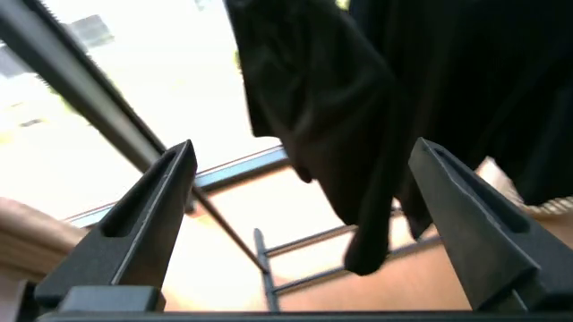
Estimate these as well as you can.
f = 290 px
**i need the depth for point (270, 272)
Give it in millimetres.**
About 1335 millimetres.

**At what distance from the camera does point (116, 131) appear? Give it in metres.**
Around 0.764 metres.

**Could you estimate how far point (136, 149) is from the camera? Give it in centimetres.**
Estimated at 84.8 centimetres.

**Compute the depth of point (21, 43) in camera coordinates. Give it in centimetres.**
Depth: 55.3 centimetres.

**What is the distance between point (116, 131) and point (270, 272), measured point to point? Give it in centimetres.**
They're about 90.3 centimetres apart.

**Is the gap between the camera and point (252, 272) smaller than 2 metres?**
yes

